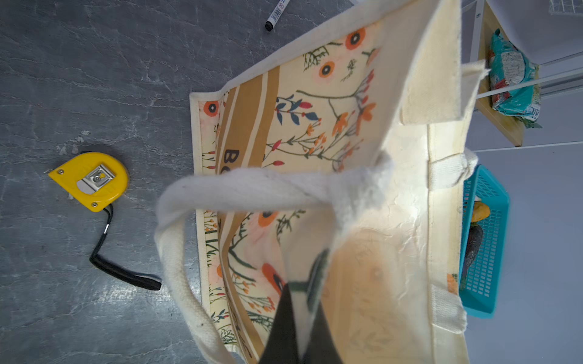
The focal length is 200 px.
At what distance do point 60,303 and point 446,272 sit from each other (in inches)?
17.32

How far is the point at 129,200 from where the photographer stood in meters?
0.268

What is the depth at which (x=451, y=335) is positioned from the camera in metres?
0.213

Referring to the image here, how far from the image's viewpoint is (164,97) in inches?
11.28

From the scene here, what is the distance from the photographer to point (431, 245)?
0.218m

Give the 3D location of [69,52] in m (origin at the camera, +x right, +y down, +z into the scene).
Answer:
(-0.266, -0.141, 0.241)

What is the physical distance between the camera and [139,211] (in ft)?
0.896

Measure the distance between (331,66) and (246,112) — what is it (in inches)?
3.96

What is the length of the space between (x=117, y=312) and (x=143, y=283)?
0.136 feet

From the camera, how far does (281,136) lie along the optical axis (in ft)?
0.521

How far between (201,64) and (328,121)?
0.897ft

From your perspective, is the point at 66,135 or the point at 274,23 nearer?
the point at 66,135

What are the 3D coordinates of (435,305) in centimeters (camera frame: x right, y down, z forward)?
(15.0, 12.5, 21.7)

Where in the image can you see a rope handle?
(252, 189)

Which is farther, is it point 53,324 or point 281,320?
point 53,324

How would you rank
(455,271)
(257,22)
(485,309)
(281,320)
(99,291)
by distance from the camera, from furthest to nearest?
(485,309) → (257,22) → (99,291) → (455,271) → (281,320)

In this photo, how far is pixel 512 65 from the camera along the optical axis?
0.392 metres

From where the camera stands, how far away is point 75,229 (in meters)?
0.244
